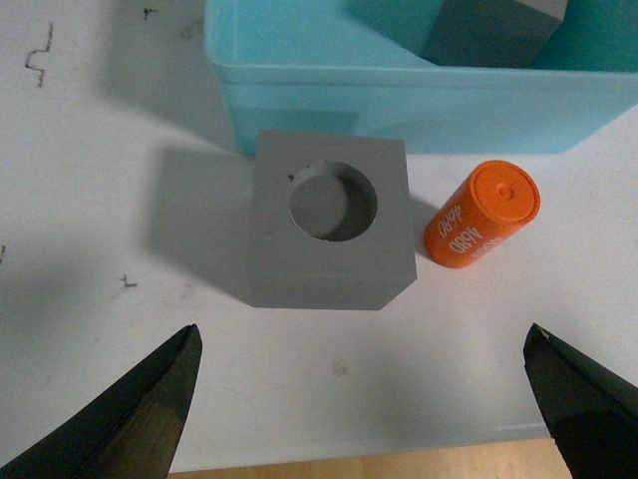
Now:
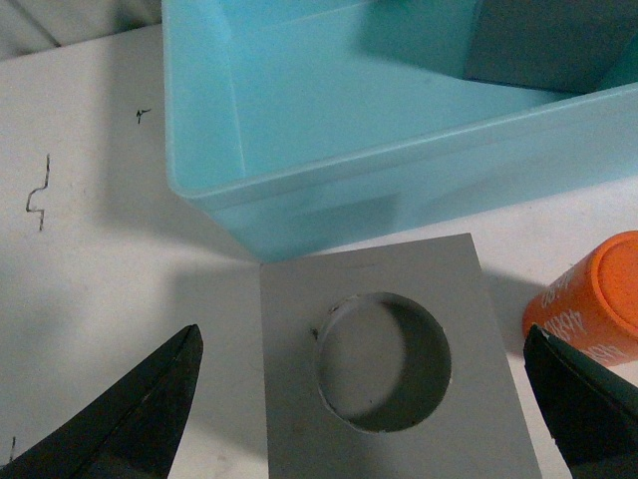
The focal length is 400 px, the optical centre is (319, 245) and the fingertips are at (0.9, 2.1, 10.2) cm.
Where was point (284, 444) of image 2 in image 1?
[260, 239]
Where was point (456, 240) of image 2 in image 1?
[394, 143]
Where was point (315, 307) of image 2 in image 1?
[294, 163]
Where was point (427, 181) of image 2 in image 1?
[381, 107]
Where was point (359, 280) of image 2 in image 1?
[326, 152]
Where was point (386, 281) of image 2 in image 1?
[344, 156]
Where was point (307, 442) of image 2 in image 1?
[276, 240]
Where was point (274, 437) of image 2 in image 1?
[255, 234]
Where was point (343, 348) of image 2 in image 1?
[307, 197]
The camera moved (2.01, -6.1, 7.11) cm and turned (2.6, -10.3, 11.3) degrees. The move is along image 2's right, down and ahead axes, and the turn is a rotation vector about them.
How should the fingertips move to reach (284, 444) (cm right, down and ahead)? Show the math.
Match in image 1: (260, 239)
Lens distortion: small
With the camera's turn undone = (260, 239) rotated by (-2.6, 10.3, -11.3) degrees = (334, 262)
Shift in y = 262 - 444 = -182 px
Pixels from centre = 262 - 245 = 17 px
Depth = (focal length * move down - pixels from centre * move ahead) / shift = (400 * (-6.1) - 17 * 7.11) / (-182) = (-2440 - 120.87) / (-182) = -2560.87 / (-182) = 14.1 cm
Right of the camera = (x - centre x) * depth / focal length = (284 - 319) * 14.1 / 400 = -1.2 cm
Down from the camera = (y - centre y) * depth / focal length = (444 - 245) * 14.1 / 400 = 7.0 cm
Offset = (right, down, depth) - fingertips = (-1.2, 7.0, 14.1) - (0.9, 2.1, 10.2) = (-2.1, 4.9, 3.9) cm
Between the fingers? no
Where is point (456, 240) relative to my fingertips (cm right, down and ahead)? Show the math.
Match in image 1: (394, 143)
Lens distortion: small
With the camera's turn undone = (394, 143) rotated by (-2.6, 10.3, -11.3) degrees = (449, 137)
Shift in y = 137 - 240 = -103 px
Pixels from centre = 137 - 245 = -108 px
Depth = (focal length * move down - pixels from centre * move ahead) / shift = (400 * (-6.1) - (-108) * 7.11) / (-103) = (-2440 - (-767.88)) / (-103) = -1672.12 / (-103) = 16.2 cm
Right of the camera = (x - centre x) * depth / focal length = (456 - 319) * 16.2 / 400 = 5.5 cm
Down from the camera = (y - centre y) * depth / focal length = (240 - 245) * 16.2 / 400 = -0.2 cm
Offset = (right, down, depth) - fingertips = (5.5, -0.2, 16.2) - (0.9, 2.1, 10.2) = (4.6, -2.3, 6.0) cm
Between the fingers? no
